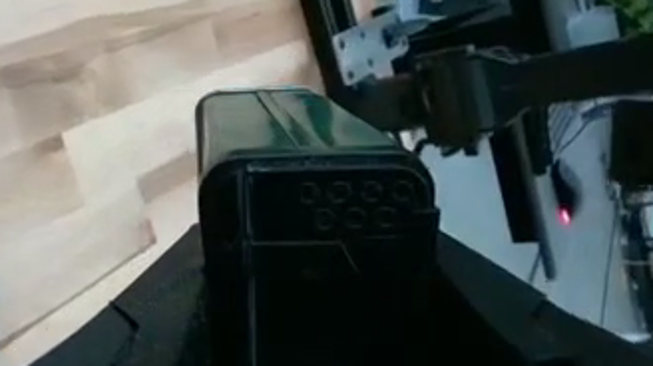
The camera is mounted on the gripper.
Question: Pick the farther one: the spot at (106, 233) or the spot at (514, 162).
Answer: spot at (514, 162)

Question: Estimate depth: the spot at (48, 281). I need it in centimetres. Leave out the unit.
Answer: 33.0

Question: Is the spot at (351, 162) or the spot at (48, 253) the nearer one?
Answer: spot at (351, 162)

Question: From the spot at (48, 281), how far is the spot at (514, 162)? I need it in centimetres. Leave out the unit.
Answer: 86.9

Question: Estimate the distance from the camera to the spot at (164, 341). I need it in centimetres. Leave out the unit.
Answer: 6.6

